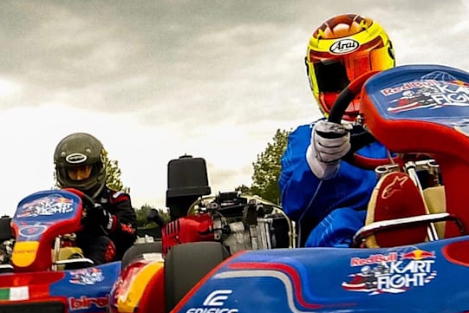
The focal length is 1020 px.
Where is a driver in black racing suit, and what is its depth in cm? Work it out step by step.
Location: (101, 199)
Edges: (70, 133), (118, 257)
Size in the image = sqrt((118 - 70)^2 + (257 - 133)^2) = 133 px
Actual size ≈ 60.6 cm
Distance from the camera = focal length * actual size / size in the image = 1020 * 60.6 / 133 = 464.8 cm
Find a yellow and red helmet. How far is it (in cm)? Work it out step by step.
Location: (345, 56)
Edges: (315, 97), (373, 20)
Size in the image = sqrt((373 - 315)^2 + (97 - 20)^2) = 96 px
Actual size ≈ 26.8 cm
Distance from the camera = focal length * actual size / size in the image = 1020 * 26.8 / 96 = 284.8 cm
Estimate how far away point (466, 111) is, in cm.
203.0
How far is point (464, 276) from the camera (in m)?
1.865
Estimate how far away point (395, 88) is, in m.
2.082
